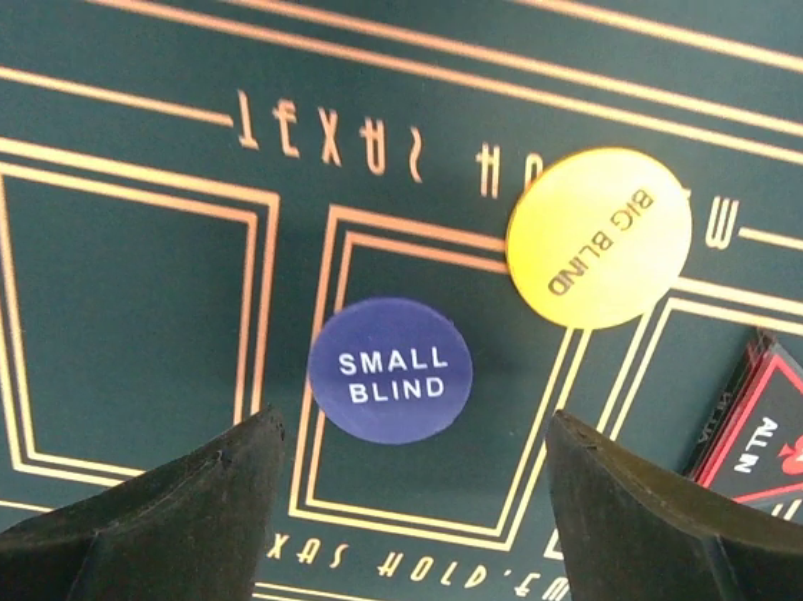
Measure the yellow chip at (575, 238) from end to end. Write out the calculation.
True size ≈ 4.8 cm
Edges: (507, 238), (690, 238)
Apparent size = 690 - 507 = 183 px
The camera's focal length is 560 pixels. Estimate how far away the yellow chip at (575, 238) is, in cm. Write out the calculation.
Depth = focal length · true size / apparent size = 560 · 4.8 / 183 = 14.7 cm
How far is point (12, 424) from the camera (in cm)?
17.7
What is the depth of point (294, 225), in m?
0.149
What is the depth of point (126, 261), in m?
0.153
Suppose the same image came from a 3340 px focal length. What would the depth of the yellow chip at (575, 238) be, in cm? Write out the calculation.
Depth = focal length · true size / apparent size = 3340 · 4.8 / 183 = 87.6 cm
